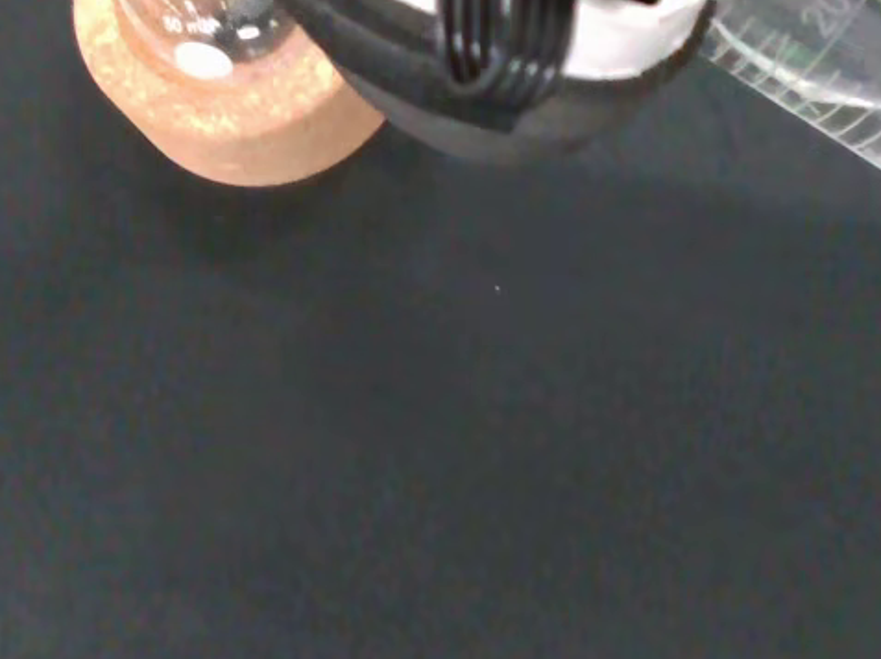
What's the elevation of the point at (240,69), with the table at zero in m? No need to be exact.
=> approx. 0.03m
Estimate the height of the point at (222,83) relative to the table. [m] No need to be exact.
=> approx. 0.03m
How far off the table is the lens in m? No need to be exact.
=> approx. 0.27m
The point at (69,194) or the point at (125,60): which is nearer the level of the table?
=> the point at (69,194)
